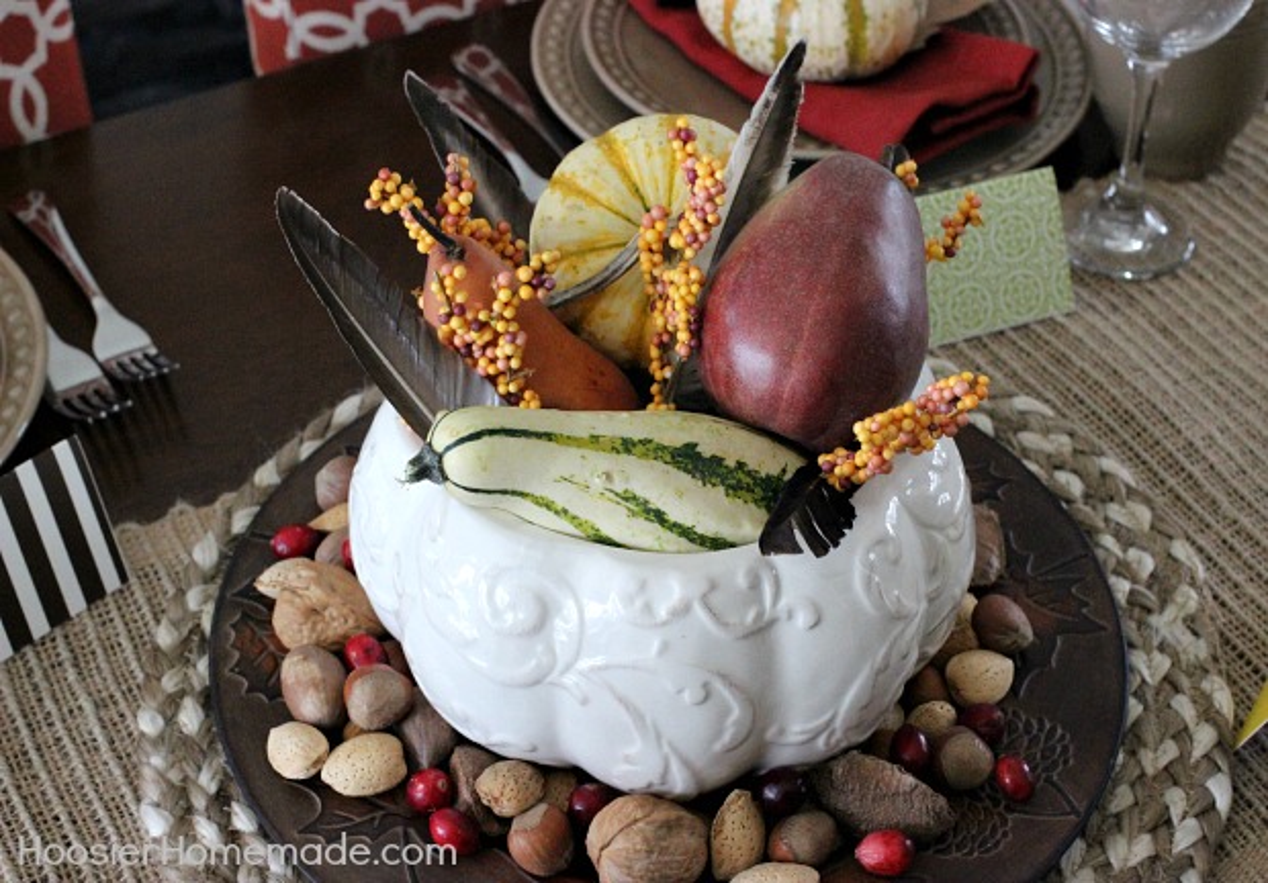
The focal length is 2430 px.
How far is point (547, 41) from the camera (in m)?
1.357
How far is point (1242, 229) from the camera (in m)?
1.282
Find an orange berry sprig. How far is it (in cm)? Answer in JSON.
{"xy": [684, 270], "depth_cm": 86.2}
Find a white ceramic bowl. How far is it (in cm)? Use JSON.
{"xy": [659, 626], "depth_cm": 83.9}
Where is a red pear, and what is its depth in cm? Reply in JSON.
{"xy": [819, 305], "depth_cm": 84.1}
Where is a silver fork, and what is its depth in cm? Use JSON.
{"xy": [111, 323], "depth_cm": 117.3}
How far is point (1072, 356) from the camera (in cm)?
119.1
